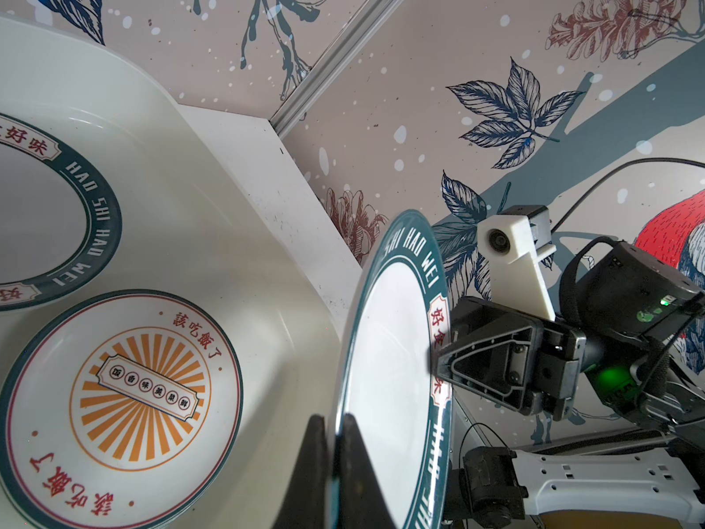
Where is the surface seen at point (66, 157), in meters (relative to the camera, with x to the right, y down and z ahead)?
(-0.287, -0.100, 0.274)

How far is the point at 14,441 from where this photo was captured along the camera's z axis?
0.18 metres

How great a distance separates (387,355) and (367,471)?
9.4 cm

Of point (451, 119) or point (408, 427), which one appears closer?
point (408, 427)

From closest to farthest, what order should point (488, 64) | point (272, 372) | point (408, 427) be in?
1. point (408, 427)
2. point (272, 372)
3. point (488, 64)

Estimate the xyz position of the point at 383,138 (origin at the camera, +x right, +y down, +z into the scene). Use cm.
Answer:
(6.8, -27.3, 69.2)

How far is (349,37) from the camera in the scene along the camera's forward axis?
64.6 cm

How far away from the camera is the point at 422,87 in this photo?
24.90 inches

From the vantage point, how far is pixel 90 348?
23.4 centimetres

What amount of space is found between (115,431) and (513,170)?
70.6cm

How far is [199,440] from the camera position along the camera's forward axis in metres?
0.27

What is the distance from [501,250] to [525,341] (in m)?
0.07

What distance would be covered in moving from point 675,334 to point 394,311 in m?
0.25

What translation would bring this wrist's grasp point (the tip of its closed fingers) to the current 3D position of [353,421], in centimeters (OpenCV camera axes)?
(0.8, -0.5, -0.4)

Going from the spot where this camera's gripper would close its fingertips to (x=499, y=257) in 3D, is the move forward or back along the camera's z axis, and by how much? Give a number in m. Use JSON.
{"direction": "forward", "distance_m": 0.156}

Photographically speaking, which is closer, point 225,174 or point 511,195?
point 225,174

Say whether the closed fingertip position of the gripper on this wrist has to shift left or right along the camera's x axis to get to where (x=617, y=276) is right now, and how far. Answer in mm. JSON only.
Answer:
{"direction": "right", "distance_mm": 219}

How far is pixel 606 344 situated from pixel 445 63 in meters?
0.55

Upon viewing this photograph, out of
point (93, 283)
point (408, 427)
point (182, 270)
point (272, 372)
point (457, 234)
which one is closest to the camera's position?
point (408, 427)

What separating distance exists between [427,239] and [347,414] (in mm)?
120

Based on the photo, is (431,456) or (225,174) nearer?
(431,456)

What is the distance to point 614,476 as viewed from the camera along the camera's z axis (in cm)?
42.8

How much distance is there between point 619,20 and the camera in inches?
19.77

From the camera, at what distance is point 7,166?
239mm

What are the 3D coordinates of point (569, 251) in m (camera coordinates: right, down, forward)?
(0.426, -0.024, 0.623)

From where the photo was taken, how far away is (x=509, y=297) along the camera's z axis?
10.42 inches

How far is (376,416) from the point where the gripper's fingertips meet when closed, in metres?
0.06
